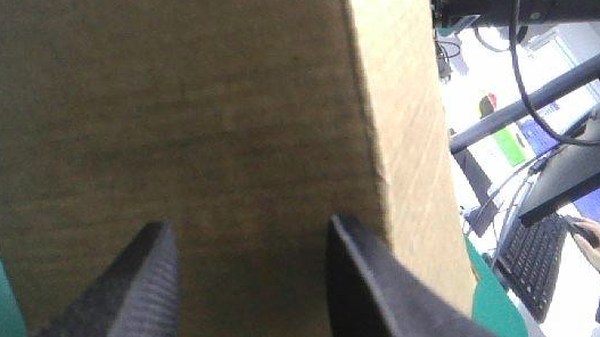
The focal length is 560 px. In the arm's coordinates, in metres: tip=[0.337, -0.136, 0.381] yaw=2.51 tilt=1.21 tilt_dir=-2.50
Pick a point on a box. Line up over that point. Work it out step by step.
Box: at (172, 72)
Spot straight below the gripper: (231, 274)
Gap right in the picture ≈ -0.031 m
Gap up in the picture ≈ 0.027 m
Picture right, in the arm's axes = (cos(yaw), sin(yaw)) = (cos(2.51), sin(2.51)) = (-0.807, 0.590)
Picture up, in the arm's axes = (-sin(yaw), cos(yaw)) = (-0.590, -0.807)
Move = gap right × picture right + gap up × picture up = -0.031 × (-0.807, 0.590) + 0.027 × (-0.590, -0.807) = (0.009, -0.040) m
Target = tip + move = (0.337, -0.136) + (0.009, -0.040) = (0.346, -0.176) m
Distance to move = √(0.009² + (-0.040)²) = 0.041 m
Lined up before the move (within 0.02 m)? 0.041 ≥ 0.02, so no
